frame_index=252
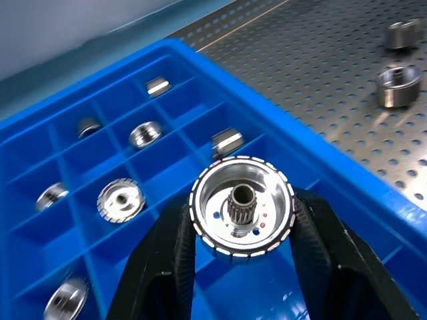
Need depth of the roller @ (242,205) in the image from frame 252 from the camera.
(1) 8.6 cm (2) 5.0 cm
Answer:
(1) 8.6 cm
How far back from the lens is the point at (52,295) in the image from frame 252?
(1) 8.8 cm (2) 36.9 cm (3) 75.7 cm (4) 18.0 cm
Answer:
(4) 18.0 cm
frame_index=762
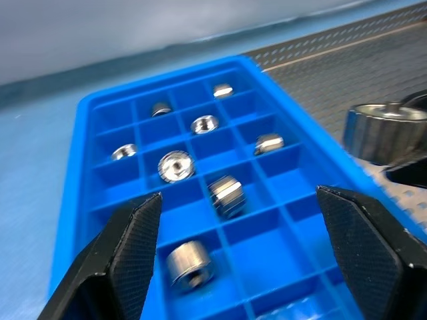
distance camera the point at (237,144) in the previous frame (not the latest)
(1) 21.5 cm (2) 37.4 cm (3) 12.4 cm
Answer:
(1) 21.5 cm
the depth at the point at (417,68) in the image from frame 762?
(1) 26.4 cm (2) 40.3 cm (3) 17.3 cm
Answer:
(2) 40.3 cm
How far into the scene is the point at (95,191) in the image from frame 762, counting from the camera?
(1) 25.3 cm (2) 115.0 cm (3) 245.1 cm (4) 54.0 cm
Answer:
(1) 25.3 cm
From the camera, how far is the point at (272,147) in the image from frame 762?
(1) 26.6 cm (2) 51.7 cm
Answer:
(1) 26.6 cm
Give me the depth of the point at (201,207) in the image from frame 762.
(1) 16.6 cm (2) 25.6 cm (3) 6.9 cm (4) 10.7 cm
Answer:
(2) 25.6 cm
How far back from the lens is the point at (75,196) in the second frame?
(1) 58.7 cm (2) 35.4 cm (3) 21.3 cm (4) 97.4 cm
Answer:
(3) 21.3 cm
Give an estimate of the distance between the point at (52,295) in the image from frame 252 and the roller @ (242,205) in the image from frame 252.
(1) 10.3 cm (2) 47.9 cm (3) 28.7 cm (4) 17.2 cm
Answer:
(4) 17.2 cm
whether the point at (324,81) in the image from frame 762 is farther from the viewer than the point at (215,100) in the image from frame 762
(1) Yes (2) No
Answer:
(1) Yes
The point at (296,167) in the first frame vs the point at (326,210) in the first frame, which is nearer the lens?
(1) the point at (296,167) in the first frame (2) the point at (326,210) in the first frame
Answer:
(2) the point at (326,210) in the first frame
